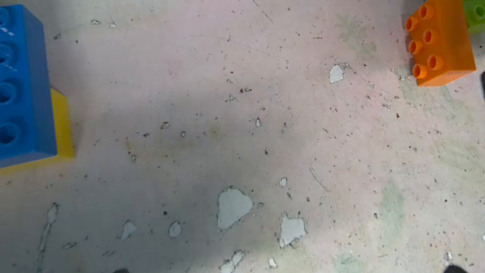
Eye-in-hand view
1. Measured only along the gripper's pointing direction, how far away from the fingertips is the orange lego brick located at (440, 46)?
Approximately 4.7 inches.
2. Should the hand be moved left or right to match up with the orange lego brick located at (440, 46)?
The orange lego brick located at (440, 46)? right.
3. What up/down adjustment of the end effector, in its own frame, centers it on the orange lego brick located at (440, 46)?
Looks like 0.9 inches up.
